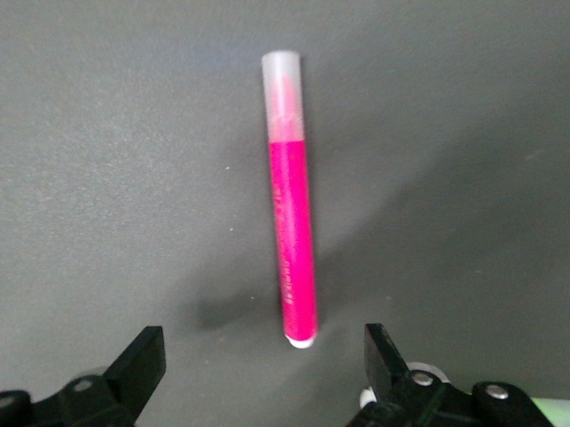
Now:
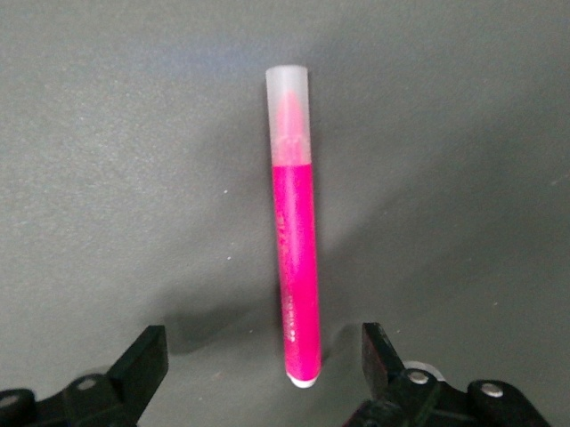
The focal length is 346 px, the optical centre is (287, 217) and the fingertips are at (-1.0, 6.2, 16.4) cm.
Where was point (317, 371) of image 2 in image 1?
[314, 333]
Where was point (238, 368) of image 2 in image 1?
[241, 335]
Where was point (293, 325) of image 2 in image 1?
[290, 289]
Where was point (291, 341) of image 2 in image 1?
[289, 303]
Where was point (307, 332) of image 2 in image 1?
[303, 295]
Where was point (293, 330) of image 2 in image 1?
[290, 294]
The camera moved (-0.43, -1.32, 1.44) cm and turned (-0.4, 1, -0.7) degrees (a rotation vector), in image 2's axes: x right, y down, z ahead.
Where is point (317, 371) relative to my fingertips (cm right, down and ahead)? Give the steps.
Same point in image 1: (314, 333)
Lens distortion: small
With the camera's turn undone = (314, 333) rotated by (0.4, -1, 0.7) degrees = (306, 330)
Parallax in y = 330 − 371 = -41 px
Pixels from centre = 330 − 217 = 113 px
Depth = (focal length × move down − pixels from centre × move ahead) / parallax = (346 × (-1.32) − 113 × 1.44) / (-41) = (-456.72 − 162.72) / (-41) = -619.44 / (-41) = 15.1 cm
Right of the camera = (x − centre x) × depth / focal length = (317 − 287) × 15.1 / 346 = 1.3 cm
Down from the camera = (y − centre y) × depth / focal length = (371 − 217) × 15.1 / 346 = 6.7 cm
Offset = (right, down, depth) − fingertips = (1.3, 6.7, 15.1) − (-1.0, 6.2, 16.4) = (2.3, 0.5, -1.3) cm
Between the fingers? maybe
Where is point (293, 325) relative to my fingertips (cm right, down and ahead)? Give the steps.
Same point in image 1: (290, 289)
Lens distortion: small
With the camera's turn undone = (290, 289) rotated by (0.4, -1, 0.7) degrees = (283, 286)
Parallax in y = 286 − 325 = -39 px
Pixels from centre = 286 − 217 = 69 px
Depth = (focal length × move down − pixels from centre × move ahead) / parallax = (346 × (-1.32) − 69 × 1.44) / (-39) = (-456.72 − 99.36) / (-39) = -556.08 / (-39) = 14.3 cm
Right of the camera = (x − centre x) × depth / focal length = (293 − 287) × 14.3 / 346 = 0.2 cm
Down from the camera = (y − centre y) × depth / focal length = (325 − 217) × 14.3 / 346 = 4.5 cm
Offset = (right, down, depth) − fingertips = (0.2, 4.5, 14.3) − (-1.0, 6.2, 16.4) = (1.2, -1.7, -2.1) cm
Between the fingers? no
